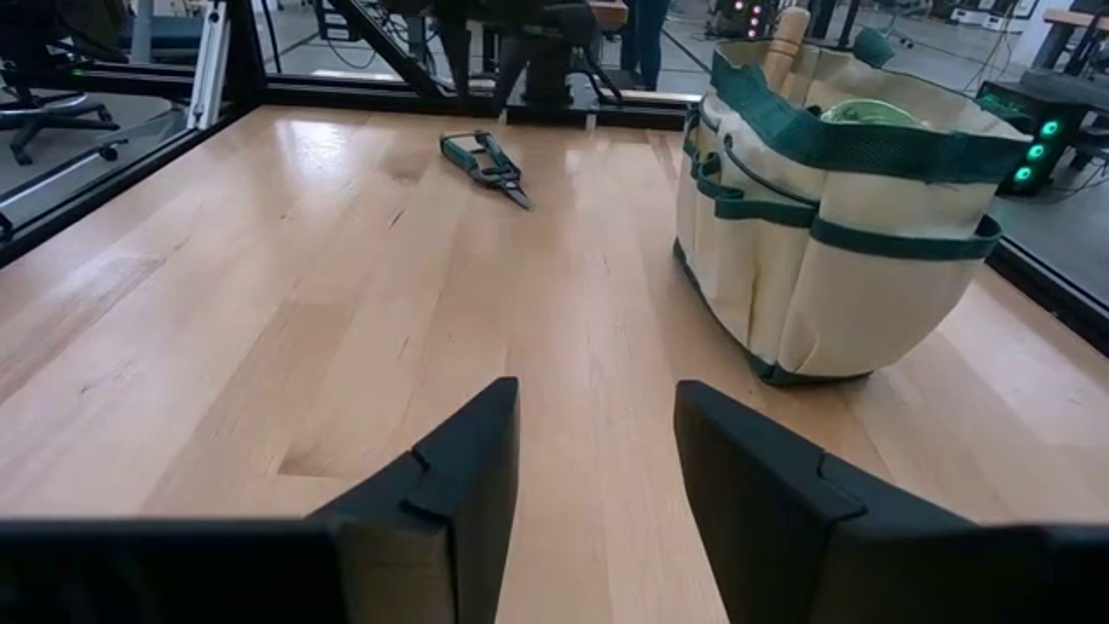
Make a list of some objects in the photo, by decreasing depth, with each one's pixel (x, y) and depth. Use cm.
1. green pruning shears: [487, 163]; 55.5 cm
2. beige canvas tool bag: [825, 250]; 25.0 cm

